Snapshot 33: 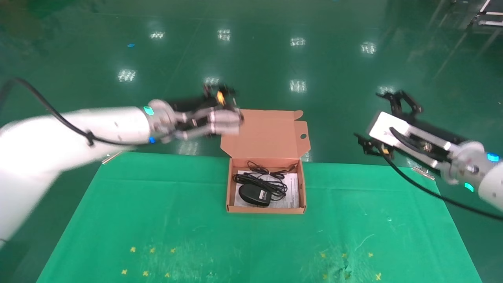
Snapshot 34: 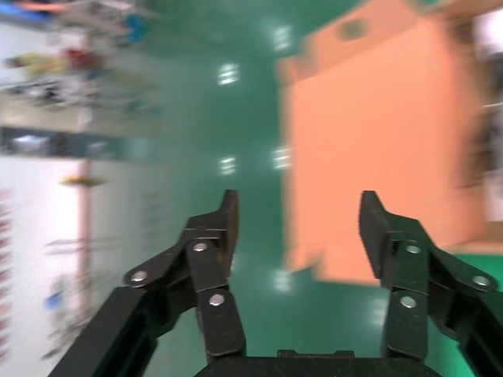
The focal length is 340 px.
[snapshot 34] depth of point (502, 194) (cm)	31
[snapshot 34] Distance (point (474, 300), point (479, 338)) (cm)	1
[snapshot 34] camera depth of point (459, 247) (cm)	32
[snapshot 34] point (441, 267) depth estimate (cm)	11
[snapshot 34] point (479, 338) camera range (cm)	9
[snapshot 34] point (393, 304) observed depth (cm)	9
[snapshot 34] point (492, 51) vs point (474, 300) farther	point (492, 51)
